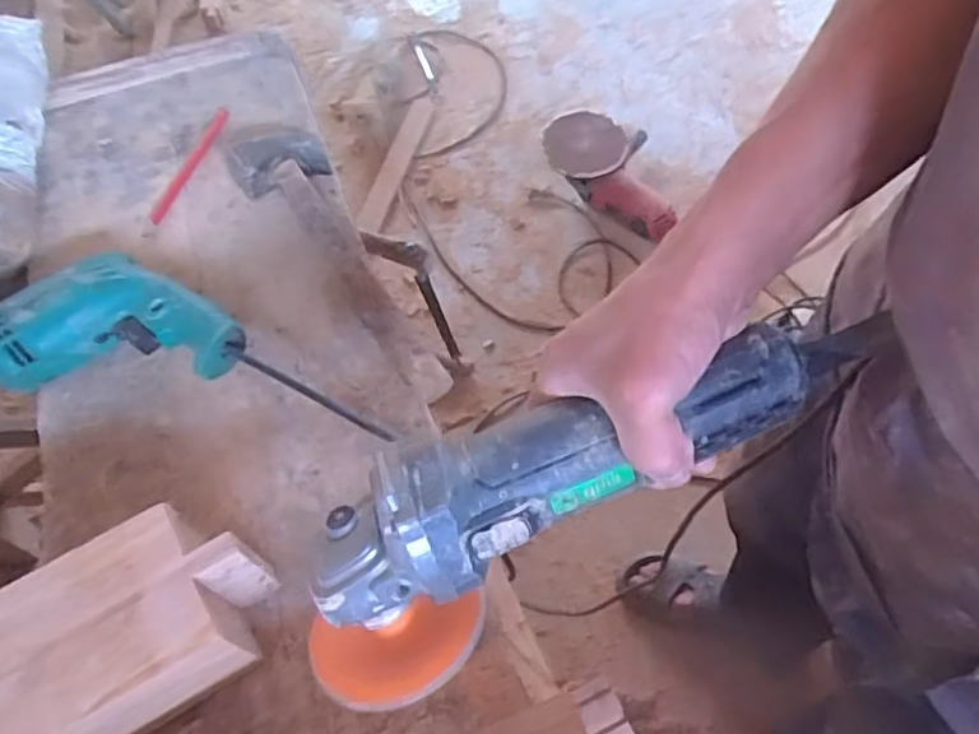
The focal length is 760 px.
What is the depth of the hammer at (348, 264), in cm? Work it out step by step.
Edge pixels: (227, 144), (414, 371)
Real size across the line of sight ≈ 26.4 cm
Size in pixels = √((414 - 227)² + (371 - 144)²) = 294 px
Depth = focal length × real size / size in pixels = 760 × 26.4 / 294 = 68.2 cm
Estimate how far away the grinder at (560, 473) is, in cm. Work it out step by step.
Edge pixels: (360, 709), (886, 313)
Real size across the line of sight ≈ 32.1 cm
Size in pixels = √((886 - 360)² + (709 - 313)²) = 658 px
Depth = focal length × real size / size in pixels = 760 × 32.1 / 658 = 37.1 cm
